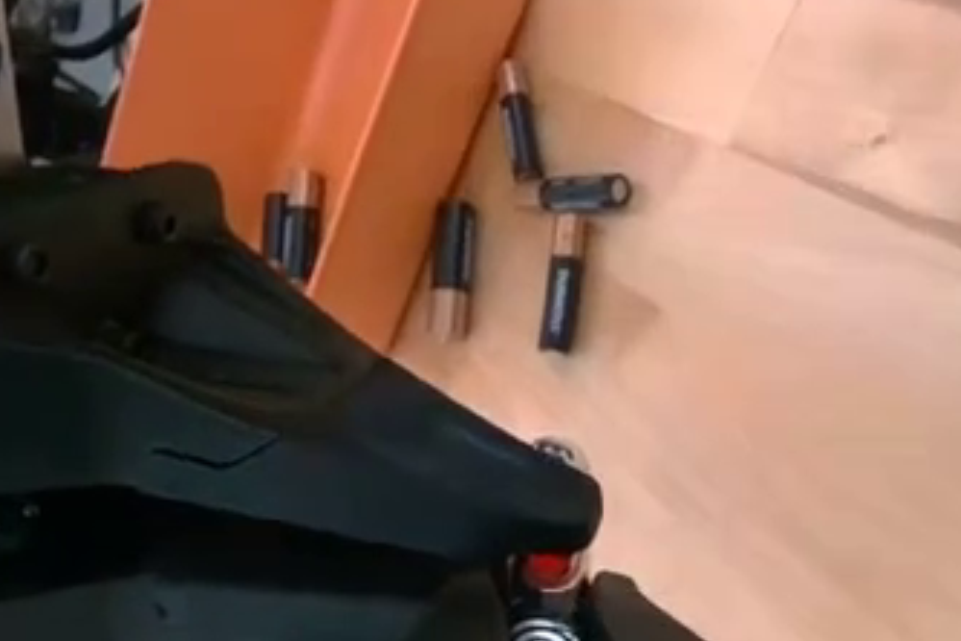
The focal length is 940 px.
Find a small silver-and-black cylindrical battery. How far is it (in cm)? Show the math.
Pixel: (569, 226)
Edge pixels: (556, 352), (574, 214)
Size in pixels = sqrt((574 - 556)^2 + (352 - 214)^2) = 139 px
Actual size ≈ 4.3 cm
Depth = focal length * actual size / size in pixels = 940 * 4.3 / 139 = 29.1 cm
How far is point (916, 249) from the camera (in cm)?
21.4
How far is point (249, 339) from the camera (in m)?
0.124
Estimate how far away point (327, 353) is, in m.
0.124
